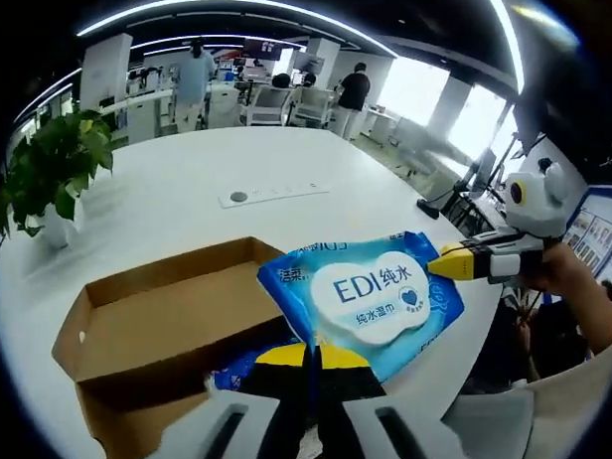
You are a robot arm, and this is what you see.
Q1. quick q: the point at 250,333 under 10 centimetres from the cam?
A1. Nope

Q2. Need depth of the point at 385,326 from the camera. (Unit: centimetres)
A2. 11.9 centimetres

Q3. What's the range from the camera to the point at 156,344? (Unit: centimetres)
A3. 14.2 centimetres

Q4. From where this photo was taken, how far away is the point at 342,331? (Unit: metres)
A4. 0.114 metres

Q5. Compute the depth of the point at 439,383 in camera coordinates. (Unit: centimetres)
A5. 22.5 centimetres

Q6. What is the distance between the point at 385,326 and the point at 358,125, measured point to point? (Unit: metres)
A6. 3.900 metres

